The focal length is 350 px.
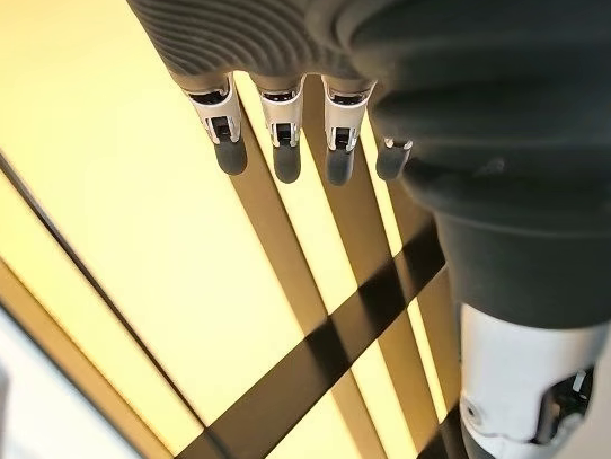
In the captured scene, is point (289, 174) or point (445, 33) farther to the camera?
point (289, 174)

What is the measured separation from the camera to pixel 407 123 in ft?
0.211

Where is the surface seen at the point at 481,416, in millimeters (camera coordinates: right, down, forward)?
(47, 50, 93)

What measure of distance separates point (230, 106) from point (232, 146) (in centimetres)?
2.3

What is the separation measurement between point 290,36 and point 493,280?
0.210 ft

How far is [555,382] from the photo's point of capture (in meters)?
0.079

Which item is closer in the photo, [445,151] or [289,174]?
[445,151]

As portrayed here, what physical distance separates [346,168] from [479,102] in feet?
0.431

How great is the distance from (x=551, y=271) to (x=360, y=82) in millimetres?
91

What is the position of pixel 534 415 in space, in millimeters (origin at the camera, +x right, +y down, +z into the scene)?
(56, 46, 85)

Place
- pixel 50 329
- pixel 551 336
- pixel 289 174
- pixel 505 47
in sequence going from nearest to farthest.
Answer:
pixel 505 47 → pixel 551 336 → pixel 289 174 → pixel 50 329

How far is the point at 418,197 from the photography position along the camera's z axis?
7.2 cm

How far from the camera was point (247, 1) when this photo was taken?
6.9cm

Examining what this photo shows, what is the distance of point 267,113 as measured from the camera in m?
0.156

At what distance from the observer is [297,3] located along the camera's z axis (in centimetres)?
6.5

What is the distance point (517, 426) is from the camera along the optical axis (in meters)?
0.089

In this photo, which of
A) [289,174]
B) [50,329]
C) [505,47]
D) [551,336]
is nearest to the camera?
[505,47]

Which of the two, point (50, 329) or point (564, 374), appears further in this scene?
point (50, 329)

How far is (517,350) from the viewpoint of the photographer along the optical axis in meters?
0.077

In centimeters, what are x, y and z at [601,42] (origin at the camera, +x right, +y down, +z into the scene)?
(3.7, -2.3, 4.7)

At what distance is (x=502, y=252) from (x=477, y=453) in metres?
0.072

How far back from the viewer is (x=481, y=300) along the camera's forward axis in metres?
0.075
